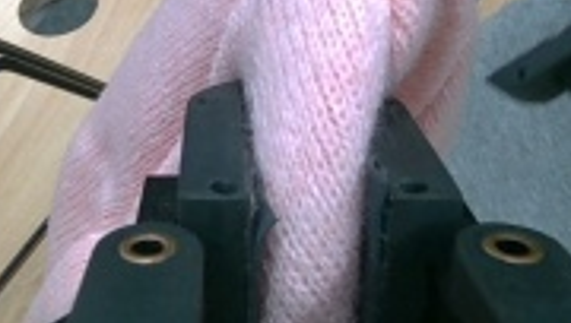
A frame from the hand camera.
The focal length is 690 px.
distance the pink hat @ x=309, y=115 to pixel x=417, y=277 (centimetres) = 2.4
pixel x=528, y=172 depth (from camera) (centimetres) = 33.5
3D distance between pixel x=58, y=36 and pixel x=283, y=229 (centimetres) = 34.0
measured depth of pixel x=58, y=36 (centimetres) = 38.9
